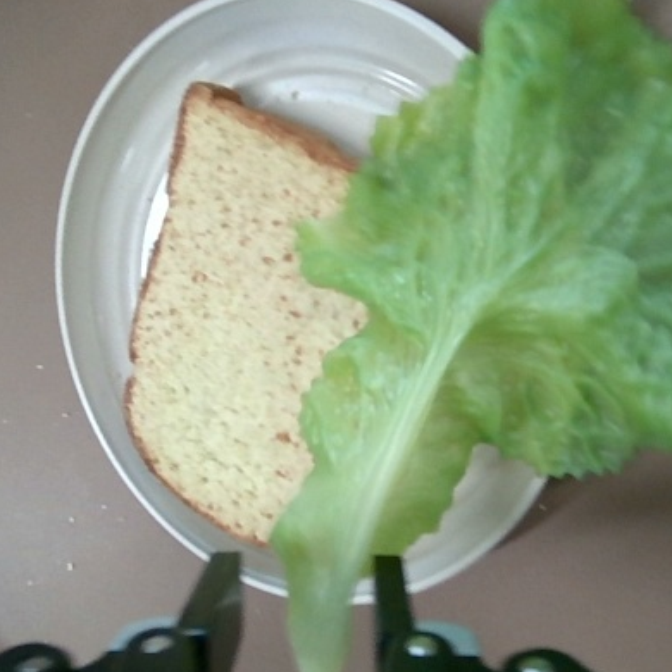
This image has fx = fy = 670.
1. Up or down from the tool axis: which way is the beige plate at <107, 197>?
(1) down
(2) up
(2) up
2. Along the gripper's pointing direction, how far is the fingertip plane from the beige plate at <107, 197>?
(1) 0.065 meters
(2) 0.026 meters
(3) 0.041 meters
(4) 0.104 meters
(4) 0.104 meters
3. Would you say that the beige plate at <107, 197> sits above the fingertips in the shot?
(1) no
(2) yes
(2) yes
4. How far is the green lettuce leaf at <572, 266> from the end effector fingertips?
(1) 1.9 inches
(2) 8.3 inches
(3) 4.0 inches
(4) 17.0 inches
(3) 4.0 inches
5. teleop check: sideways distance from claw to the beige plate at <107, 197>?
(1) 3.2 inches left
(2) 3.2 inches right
(1) 3.2 inches left
